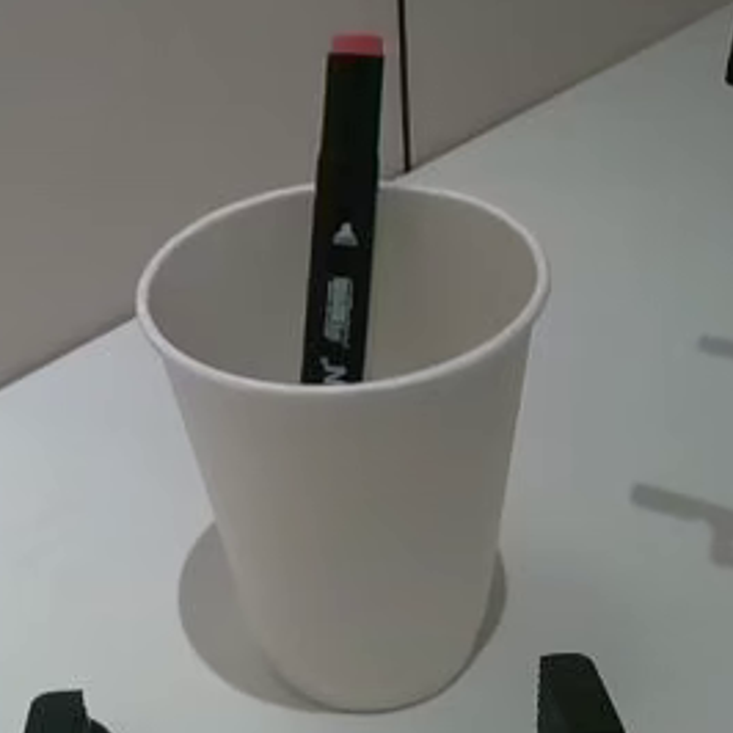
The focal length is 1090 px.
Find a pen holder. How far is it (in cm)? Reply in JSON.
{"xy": [356, 491], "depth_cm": 22.2}
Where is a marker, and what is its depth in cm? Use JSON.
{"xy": [343, 213], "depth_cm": 25.4}
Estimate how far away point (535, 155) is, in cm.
52.4
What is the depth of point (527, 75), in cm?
57.9
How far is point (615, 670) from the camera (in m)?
0.277
